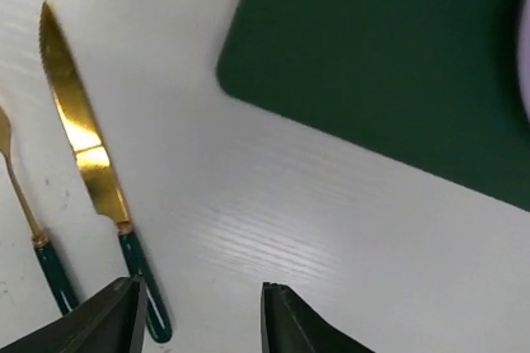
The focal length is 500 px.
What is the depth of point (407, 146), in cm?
27.8
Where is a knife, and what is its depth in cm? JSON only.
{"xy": [80, 123], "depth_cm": 24.3}
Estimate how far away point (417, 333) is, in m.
0.353
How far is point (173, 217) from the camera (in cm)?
27.8
